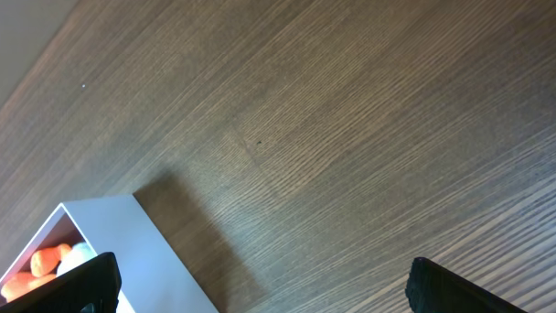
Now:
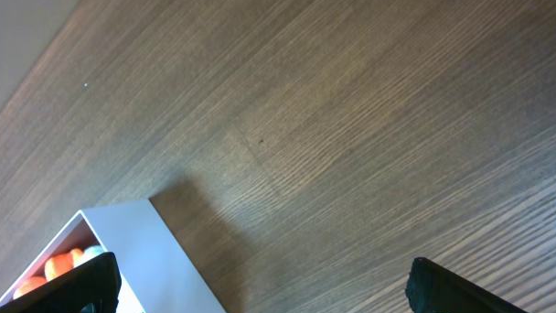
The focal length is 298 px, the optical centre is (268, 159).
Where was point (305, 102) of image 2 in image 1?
[303, 104]
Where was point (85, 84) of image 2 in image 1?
[83, 85]
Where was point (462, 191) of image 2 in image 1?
[458, 192]
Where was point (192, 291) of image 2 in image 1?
[190, 292]
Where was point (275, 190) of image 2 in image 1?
[273, 192]
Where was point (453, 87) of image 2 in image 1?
[449, 89]
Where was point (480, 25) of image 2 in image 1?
[476, 27]
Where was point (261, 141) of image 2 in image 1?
[258, 142]
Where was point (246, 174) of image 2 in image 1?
[244, 175]
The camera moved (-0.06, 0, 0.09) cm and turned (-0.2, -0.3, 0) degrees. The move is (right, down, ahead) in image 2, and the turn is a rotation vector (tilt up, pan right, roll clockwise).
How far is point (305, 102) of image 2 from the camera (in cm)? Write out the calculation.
Same point in image 1: (303, 104)
Lens distortion: small
Corrected for the turn = (303, 104) rotated by (0.2, 0.3, 0) degrees = (305, 103)
Shift in y = 103 - 102 = 1 px, too small to triangulate
Depth ≈ 30.2 cm
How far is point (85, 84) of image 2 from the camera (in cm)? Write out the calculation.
Same point in image 1: (83, 85)
Lens distortion: small
Corrected for the turn = (83, 85) rotated by (0.2, 0.3, 0) degrees = (85, 84)
Shift in x = 85 - 85 = 0 px, too small to triangulate
Depth ≈ 40.1 cm
